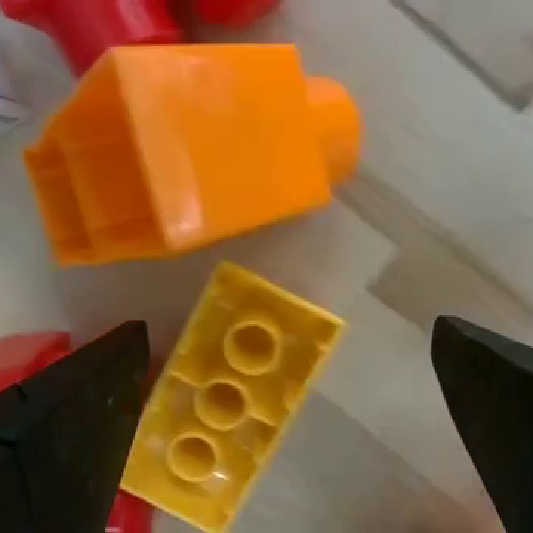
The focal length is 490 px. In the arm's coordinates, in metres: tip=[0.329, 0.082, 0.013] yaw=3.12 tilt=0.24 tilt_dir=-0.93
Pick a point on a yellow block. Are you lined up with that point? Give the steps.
Yellow block: pixel (228, 393)
Going straight down, the gripper lands at: (303, 342)
Error right in the picture ~ -0.018 m
Error up in the picture ~ -0.013 m
Picture right, in the arm's axes = (cos(yaw), sin(yaw)) = (cos(3.12), sin(3.12)) = (-1.000, 0.022)
Picture up, in the arm's axes = (-sin(yaw), cos(yaw)) = (-0.022, -1.000)
Move = error right * picture right + error up * picture up = -0.018 * (-1.000, 0.022) + (-0.013) * (-0.022, -1.000) = (0.018, 0.013) m
Goal = tip + move = (0.329, 0.082) + (0.018, 0.013) = (0.347, 0.095) m
Distance to move = sqrt(0.018**2 + 0.013**2) = 0.022 m
Lined up (within 0.02 m)? 0.022 >= 0.02, so no
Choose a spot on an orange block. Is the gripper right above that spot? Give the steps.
Orange block: pixel (185, 148)
Going straight down, the gripper lands at: (303, 342)
Error right in the picture ~ -0.018 m
Error up in the picture ~ 0.042 m
Picture right, in the arm's axes = (cos(yaw), sin(yaw)) = (cos(3.12), sin(3.12)) = (-1.000, 0.022)
Picture up, in the arm's axes = (-sin(yaw), cos(yaw)) = (-0.022, -1.000)
Move = error right * picture right + error up * picture up = -0.018 * (-1.000, 0.022) + 0.042 * (-0.022, -1.000) = (0.017, -0.042) m
Goal = tip + move = (0.329, 0.082) + (0.017, -0.042) = (0.346, 0.040) m
Distance to move = sqrt(0.017**2 + (-0.042)**2) = 0.045 m
Lined up (within 0.02 m)? 0.045 >= 0.02, so no
